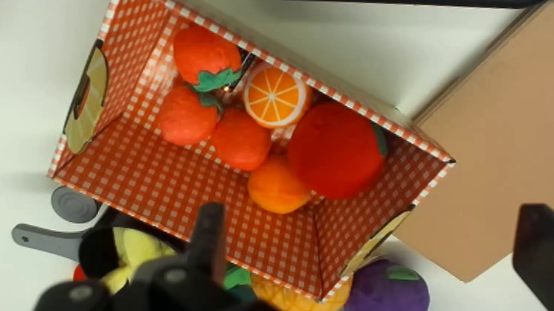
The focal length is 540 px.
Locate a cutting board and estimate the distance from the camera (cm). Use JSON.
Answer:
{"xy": [541, 136], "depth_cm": 47.7}

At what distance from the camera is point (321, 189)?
1.442ft

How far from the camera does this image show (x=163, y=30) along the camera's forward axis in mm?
453

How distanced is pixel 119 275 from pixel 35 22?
241 millimetres

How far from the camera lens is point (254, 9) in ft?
1.462

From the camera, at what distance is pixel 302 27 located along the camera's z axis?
1.480 feet

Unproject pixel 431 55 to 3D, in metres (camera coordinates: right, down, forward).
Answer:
(0.130, -0.084, 0.458)

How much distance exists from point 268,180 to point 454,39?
0.197 meters

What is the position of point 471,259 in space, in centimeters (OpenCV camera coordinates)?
(19.5, 10.5, 55.1)

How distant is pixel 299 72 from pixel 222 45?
3.06 inches

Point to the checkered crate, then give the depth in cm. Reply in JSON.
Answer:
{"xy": [180, 180], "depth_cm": 48.6}

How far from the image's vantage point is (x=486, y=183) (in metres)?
0.504

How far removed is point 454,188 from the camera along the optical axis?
50.9 cm

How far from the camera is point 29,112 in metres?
0.513

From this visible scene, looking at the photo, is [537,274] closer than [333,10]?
Yes

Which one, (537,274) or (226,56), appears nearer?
(537,274)

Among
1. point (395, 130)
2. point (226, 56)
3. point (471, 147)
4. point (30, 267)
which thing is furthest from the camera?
point (30, 267)

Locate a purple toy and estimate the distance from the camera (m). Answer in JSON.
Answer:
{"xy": [386, 295], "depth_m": 0.536}

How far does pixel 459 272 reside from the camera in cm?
56.1

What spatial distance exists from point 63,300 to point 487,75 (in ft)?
1.376
